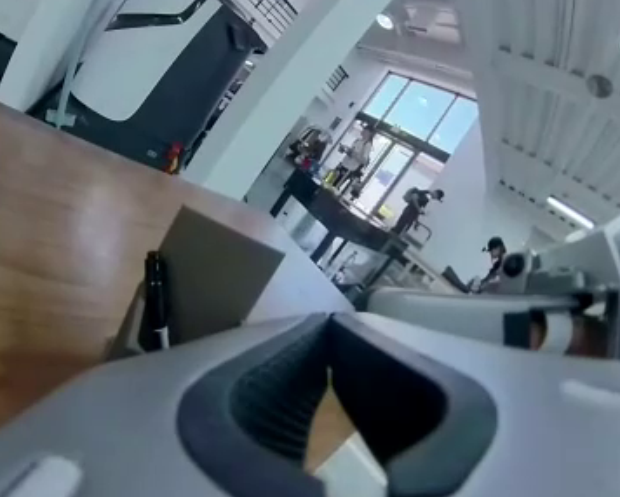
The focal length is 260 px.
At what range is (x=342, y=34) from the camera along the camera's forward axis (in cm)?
86.2

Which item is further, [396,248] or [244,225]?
[396,248]

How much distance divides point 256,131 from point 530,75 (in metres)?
2.577

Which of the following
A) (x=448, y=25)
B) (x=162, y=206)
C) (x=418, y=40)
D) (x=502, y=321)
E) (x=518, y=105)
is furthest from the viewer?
(x=418, y=40)

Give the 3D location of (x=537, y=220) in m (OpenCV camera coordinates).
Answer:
(4.632, -0.326, 4.368)

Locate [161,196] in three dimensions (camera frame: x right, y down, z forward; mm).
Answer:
(-291, -91, 469)

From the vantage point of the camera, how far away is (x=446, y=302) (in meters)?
0.103

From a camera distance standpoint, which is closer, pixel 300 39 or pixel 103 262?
pixel 103 262

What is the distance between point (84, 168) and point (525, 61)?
305.8 centimetres

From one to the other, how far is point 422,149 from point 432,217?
1.786 m

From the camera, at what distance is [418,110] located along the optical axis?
5835 mm

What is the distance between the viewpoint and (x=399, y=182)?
19.878 ft

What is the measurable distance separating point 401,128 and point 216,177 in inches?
250.61

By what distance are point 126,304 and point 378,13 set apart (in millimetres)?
1376

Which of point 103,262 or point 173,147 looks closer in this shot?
point 103,262

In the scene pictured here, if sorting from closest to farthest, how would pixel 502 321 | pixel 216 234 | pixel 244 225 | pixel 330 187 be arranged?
1. pixel 502 321
2. pixel 216 234
3. pixel 244 225
4. pixel 330 187

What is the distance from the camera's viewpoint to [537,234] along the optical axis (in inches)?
172.92

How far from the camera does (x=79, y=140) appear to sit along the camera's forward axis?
14.96 inches

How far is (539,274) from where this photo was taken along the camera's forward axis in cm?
13.4

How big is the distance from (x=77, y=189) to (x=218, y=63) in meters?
1.115

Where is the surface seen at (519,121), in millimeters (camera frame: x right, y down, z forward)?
(2763, -1511, 2570)

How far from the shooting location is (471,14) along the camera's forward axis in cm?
136.9

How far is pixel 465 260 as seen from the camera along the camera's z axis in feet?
16.541
